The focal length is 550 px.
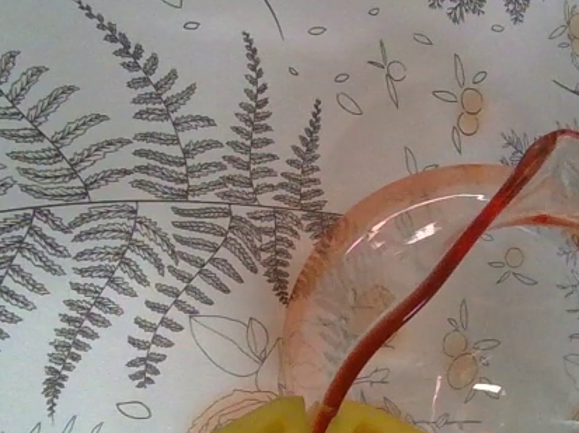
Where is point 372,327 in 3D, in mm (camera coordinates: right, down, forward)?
(25, 34, 166)

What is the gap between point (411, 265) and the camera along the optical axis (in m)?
0.17

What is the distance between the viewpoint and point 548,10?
0.20 m

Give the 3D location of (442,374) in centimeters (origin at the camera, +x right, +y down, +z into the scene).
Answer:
(5.2, 5.4, 18.4)

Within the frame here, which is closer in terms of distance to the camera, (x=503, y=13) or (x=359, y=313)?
(x=359, y=313)

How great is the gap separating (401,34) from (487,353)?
11.4 centimetres

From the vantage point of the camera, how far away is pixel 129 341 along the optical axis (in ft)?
0.47

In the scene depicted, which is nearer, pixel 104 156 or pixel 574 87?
pixel 104 156

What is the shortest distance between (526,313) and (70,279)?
15.6 centimetres

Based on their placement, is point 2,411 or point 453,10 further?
point 453,10

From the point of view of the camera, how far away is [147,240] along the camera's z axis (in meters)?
0.14

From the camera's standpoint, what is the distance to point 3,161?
0.13 metres

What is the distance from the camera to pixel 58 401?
13.7 centimetres

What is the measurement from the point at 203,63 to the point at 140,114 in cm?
2.2

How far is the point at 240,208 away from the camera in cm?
15.5

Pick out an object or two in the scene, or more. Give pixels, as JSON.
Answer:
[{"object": "clear glass carafe", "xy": [470, 339]}]

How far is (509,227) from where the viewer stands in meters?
0.19

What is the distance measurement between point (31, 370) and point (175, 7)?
100 millimetres
